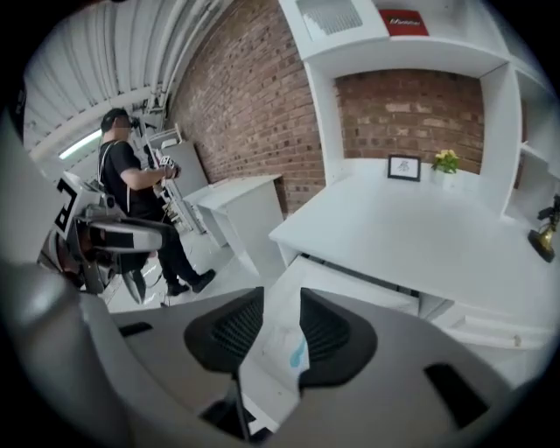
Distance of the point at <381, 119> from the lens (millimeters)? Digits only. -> 448
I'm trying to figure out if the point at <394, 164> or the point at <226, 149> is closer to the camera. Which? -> point at <394, 164>
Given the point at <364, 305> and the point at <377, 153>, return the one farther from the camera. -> point at <377, 153>
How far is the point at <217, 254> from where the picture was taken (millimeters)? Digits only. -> 1598
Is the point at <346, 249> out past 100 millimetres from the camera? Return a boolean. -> True
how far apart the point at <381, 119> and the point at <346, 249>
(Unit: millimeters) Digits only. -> 694
